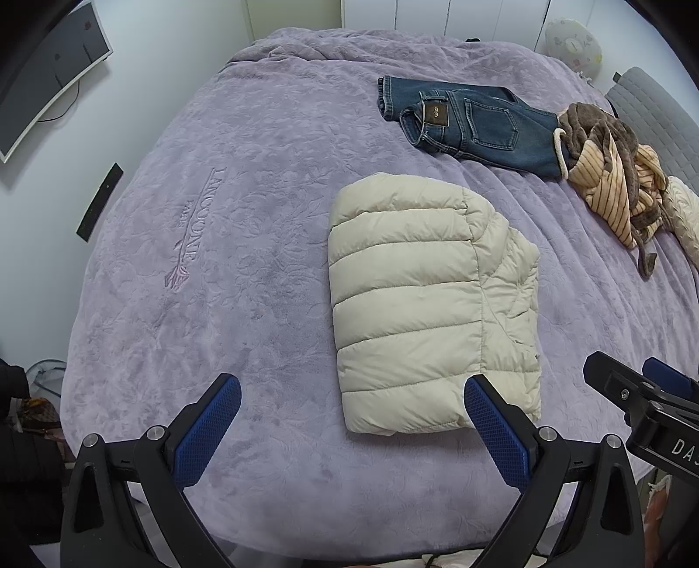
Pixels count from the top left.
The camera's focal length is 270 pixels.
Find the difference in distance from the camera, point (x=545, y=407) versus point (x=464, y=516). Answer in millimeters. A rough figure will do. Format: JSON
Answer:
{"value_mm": 59}
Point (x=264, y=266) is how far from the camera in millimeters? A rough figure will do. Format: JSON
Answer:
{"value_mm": 367}
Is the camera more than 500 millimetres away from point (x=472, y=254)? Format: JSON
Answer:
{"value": false}
